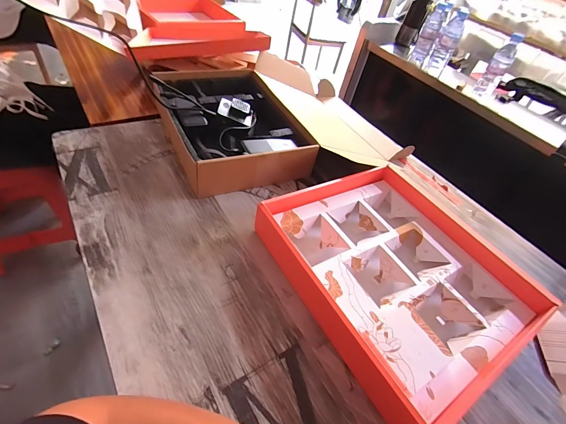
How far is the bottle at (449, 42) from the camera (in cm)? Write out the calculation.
Edge pixels: (465, 7), (430, 75)
Actual span ≈ 27.0 cm
Span in the image = √((465 − 430)² + (75 − 7)²) = 76 px
Focal length ≈ 300 px
Distance from the camera = focal length × actual span ÷ span in the image = 300 × 27.0 ÷ 76 = 106.6 cm
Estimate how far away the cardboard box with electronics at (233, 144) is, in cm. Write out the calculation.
Edge pixels: (170, 142), (317, 143)
Actual span ≈ 33.9 cm
Span in the image = √((317 − 170)² + (143 − 142)²) = 147 px
Distance from the camera = focal length × actual span ÷ span in the image = 300 × 33.9 ÷ 147 = 69.2 cm
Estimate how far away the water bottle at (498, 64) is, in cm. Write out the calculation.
Edge pixels: (521, 33), (478, 95)
Actual span ≈ 23.3 cm
Span in the image = √((521 − 478)² + (95 − 33)²) = 75 px
Distance from the camera = focal length × actual span ÷ span in the image = 300 × 23.3 ÷ 75 = 93.2 cm
